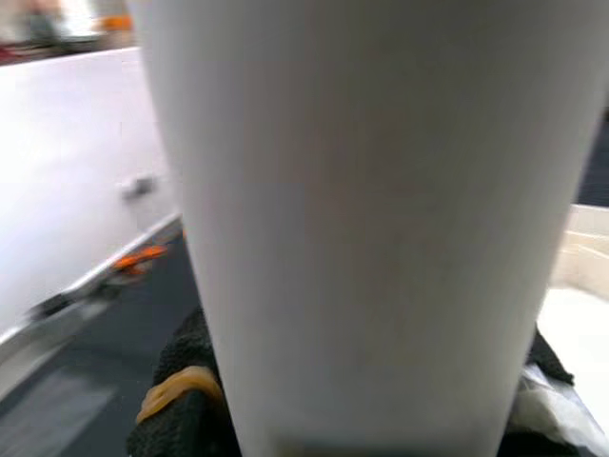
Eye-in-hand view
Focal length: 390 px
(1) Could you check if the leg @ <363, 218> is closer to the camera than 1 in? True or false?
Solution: False.
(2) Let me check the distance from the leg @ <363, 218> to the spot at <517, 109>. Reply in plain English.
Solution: Roughly 0.9 in in a straight line.
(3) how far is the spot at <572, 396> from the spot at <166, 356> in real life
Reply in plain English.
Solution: The distance is about 2.7 in.
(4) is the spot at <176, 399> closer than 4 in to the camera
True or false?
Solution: True.
